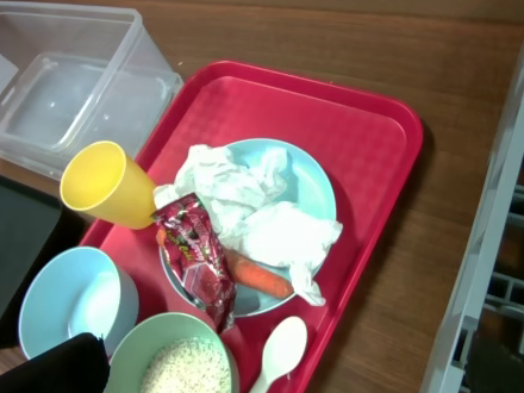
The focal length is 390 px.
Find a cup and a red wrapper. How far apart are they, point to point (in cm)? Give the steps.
Cup: pixel (110, 169), depth ≈ 40.8 cm
Red wrapper: pixel (194, 253), depth ≈ 35.8 cm
Difference in the image plane ≈ 13.1 cm
Depth difference = 40.8 − 35.8 = 5.0 cm
Total distance = √(difference in the image plane² + depth difference²) = √(13.1² + 5.0²) = 14.0 cm
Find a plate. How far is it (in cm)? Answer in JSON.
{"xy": [307, 193], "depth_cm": 38.3}
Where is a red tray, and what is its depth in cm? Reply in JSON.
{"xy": [242, 101], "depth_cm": 46.4}
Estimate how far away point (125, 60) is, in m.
0.414
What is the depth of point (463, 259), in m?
0.315
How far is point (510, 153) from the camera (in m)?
0.246
